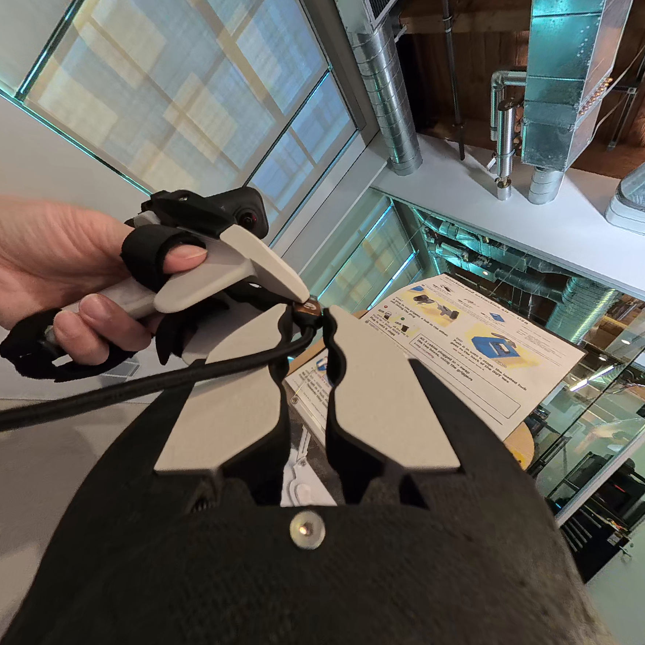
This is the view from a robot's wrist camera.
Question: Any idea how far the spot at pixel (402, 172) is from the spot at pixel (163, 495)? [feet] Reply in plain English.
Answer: The estimated distance from the spot at pixel (163, 495) to the spot at pixel (402, 172) is 12.6ft.

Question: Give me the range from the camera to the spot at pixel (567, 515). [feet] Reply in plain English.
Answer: Looking through the camera, the spot at pixel (567, 515) is about 9.5ft away.

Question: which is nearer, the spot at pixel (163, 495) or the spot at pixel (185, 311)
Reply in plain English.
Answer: From the camera's viewpoint, the closer of the spot at pixel (163, 495) and the spot at pixel (185, 311) is the spot at pixel (163, 495).

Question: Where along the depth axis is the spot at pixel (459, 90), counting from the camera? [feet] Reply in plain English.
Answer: In this image, the depth of the spot at pixel (459, 90) is roughly 10.0ft.

